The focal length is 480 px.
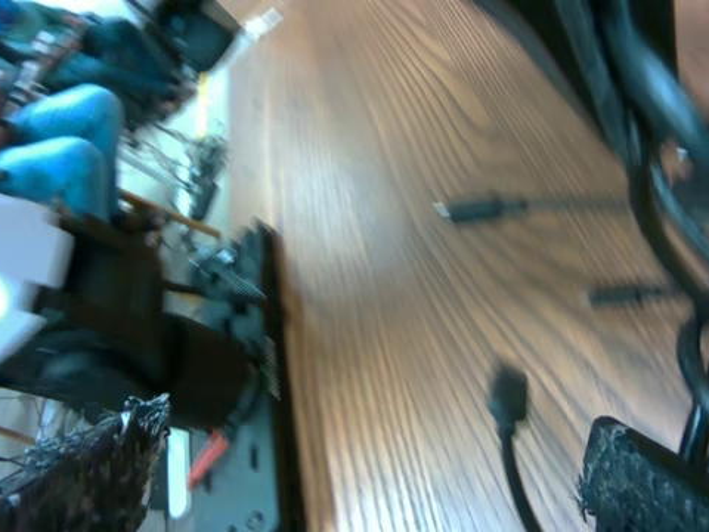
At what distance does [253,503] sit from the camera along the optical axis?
0.897 ft

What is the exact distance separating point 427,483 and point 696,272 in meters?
0.163

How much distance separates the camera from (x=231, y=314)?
36.0 centimetres

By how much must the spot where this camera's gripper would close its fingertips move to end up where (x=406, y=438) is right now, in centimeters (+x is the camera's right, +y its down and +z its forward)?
(2.5, 6.0, 16.8)

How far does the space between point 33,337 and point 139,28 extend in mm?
3752

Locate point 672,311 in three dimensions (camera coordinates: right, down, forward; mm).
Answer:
(144, 20, 209)

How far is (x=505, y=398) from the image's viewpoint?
23.9 cm

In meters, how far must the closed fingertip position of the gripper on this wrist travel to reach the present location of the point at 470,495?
0.162

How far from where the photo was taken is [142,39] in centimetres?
333.2

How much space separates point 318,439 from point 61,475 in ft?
0.801

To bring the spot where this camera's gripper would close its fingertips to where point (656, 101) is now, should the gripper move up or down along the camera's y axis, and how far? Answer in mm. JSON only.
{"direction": "up", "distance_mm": 62}

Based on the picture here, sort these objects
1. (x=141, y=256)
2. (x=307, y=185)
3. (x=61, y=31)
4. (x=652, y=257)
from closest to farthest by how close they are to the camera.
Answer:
(x=652, y=257)
(x=141, y=256)
(x=307, y=185)
(x=61, y=31)

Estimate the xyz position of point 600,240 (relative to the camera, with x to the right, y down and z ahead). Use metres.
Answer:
(0.129, -0.014, 0.244)

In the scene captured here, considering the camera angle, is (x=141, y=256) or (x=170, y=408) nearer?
(x=141, y=256)

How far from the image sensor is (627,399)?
0.205 meters

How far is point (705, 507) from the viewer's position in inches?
2.39

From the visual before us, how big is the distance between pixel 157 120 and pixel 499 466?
3.738 meters

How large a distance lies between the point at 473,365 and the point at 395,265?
9.5 cm

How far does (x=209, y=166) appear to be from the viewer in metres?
2.670

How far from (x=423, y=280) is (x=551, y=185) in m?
0.096

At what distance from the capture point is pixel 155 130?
10.978 ft

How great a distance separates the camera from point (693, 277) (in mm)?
208

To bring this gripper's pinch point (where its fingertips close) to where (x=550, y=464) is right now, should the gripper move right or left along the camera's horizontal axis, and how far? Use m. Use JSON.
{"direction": "right", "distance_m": 0.085}

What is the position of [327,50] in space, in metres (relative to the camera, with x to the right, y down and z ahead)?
(-0.030, -0.241, 0.536)

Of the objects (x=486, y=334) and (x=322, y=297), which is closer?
(x=486, y=334)

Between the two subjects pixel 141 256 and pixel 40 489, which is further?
pixel 141 256

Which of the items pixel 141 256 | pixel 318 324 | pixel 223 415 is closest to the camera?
pixel 141 256
